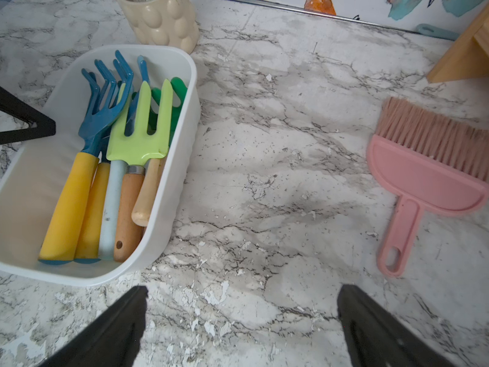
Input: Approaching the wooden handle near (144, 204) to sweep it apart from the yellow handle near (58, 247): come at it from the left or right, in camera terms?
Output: Left
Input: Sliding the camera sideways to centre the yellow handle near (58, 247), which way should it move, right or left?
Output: Left
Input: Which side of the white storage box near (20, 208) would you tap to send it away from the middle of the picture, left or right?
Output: Right
